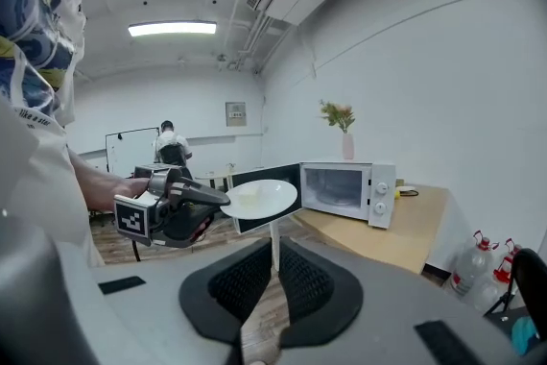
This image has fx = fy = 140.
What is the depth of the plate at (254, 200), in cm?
26.5
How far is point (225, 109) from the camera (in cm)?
300.1
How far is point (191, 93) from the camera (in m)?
2.62
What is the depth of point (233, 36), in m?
2.10
